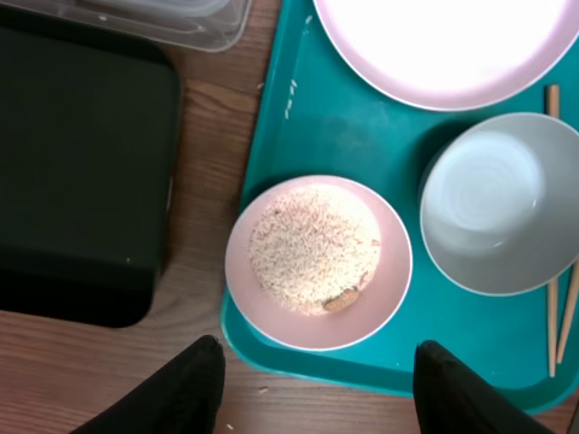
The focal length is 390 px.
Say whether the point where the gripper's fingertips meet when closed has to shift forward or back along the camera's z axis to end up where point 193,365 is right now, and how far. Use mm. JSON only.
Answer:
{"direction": "back", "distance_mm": 18}

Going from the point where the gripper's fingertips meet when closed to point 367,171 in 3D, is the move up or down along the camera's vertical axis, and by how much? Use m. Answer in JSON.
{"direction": "up", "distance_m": 0.067}

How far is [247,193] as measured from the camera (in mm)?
279

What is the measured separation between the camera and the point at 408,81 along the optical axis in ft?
0.859

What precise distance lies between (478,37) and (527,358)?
0.859 ft

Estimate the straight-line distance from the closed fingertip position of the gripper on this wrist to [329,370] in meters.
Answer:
0.239

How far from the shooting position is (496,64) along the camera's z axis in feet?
0.847

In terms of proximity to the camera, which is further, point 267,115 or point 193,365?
point 267,115

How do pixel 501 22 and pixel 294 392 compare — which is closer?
pixel 501 22

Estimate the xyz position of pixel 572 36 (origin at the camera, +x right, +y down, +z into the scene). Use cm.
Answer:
(18.3, -11.7, 23.8)

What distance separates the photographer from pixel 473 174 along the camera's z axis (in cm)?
27.5

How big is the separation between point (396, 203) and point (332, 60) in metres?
0.110

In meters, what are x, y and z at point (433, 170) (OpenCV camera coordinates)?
(0.092, -0.030, 0.243)

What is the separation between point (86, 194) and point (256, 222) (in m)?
0.123

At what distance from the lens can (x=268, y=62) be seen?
268 millimetres

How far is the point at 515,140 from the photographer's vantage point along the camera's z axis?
25.9 cm

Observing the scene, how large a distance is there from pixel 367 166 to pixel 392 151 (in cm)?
2.1

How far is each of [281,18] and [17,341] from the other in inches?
12.43

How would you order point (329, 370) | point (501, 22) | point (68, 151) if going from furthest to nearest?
point (329, 370) → point (68, 151) → point (501, 22)

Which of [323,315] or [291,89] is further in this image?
[323,315]

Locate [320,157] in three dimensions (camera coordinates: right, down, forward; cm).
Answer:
(2.2, -4.3, 28.1)

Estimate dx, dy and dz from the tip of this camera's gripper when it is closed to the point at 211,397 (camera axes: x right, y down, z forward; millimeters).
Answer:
(-24, 6, -7)

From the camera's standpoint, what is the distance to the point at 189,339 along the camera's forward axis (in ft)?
1.054

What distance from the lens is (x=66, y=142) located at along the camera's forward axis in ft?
0.922

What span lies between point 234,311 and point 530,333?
0.802 ft

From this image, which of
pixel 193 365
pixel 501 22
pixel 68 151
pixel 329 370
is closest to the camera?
pixel 193 365

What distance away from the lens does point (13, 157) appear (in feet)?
0.932
